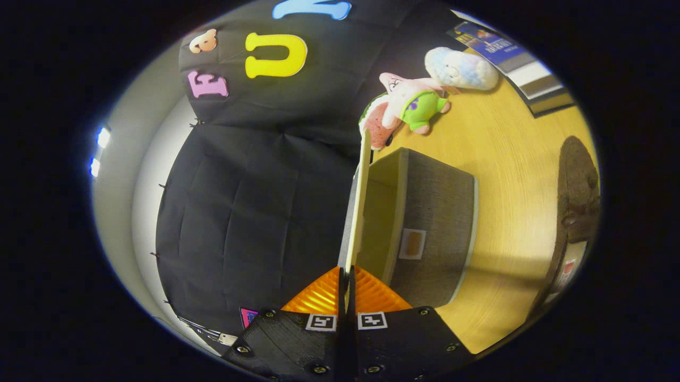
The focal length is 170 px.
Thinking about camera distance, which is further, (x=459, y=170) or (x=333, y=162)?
(x=333, y=162)

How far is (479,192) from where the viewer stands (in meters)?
0.228

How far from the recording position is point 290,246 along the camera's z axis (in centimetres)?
87.8

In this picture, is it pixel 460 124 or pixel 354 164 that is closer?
pixel 460 124

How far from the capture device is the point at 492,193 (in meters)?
0.203

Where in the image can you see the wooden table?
(510, 159)

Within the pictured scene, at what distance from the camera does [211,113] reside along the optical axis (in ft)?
2.784

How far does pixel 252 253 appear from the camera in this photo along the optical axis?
82.6 centimetres

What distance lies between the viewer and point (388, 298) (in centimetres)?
8.8

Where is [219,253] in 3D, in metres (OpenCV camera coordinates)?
(-0.744, 0.374, 0.779)

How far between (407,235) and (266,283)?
949 mm

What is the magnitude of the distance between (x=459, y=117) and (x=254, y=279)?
1177 millimetres

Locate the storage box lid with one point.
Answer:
(361, 196)

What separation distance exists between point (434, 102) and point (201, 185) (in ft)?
4.195

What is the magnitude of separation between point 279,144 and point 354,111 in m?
0.542

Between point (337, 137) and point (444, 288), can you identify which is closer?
point (444, 288)

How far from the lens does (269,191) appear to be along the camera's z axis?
0.934 meters

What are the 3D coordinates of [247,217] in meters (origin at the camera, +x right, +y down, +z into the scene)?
(-0.560, 0.129, 0.871)

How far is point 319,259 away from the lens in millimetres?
889

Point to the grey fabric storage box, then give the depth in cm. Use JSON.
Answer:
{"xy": [435, 233], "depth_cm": 19.0}
